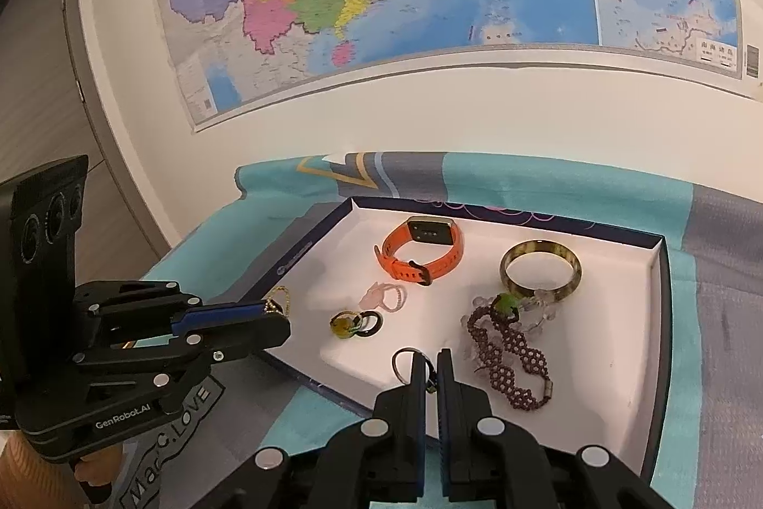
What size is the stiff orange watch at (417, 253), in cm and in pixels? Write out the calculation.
Actual size ≈ 6.9 cm
Edges: (390, 275), (456, 223)
Size in pixels = √((456 − 390)² + (275 − 223)²) = 84 px
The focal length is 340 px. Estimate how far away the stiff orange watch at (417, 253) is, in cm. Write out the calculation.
Distance from the camera = focal length × actual size ÷ size in pixels = 340 × 6.9 ÷ 84 = 27.9 cm
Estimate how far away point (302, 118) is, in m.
0.416
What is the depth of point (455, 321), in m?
0.229
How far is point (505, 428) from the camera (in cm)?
7.7
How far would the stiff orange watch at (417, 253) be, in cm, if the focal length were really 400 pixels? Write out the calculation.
Distance from the camera = focal length × actual size ÷ size in pixels = 400 × 6.9 ÷ 84 = 32.9 cm
